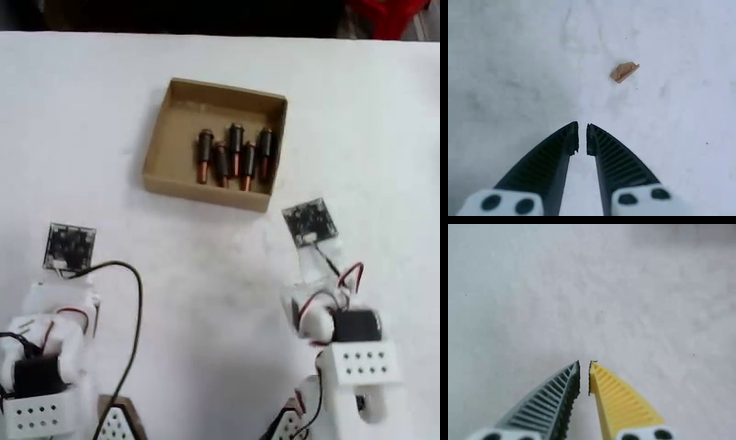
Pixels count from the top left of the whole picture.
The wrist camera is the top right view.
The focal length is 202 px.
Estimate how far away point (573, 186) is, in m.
0.168
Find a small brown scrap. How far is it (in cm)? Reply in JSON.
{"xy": [624, 72], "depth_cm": 17.2}
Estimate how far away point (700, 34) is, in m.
0.179
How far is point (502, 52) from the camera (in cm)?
16.3
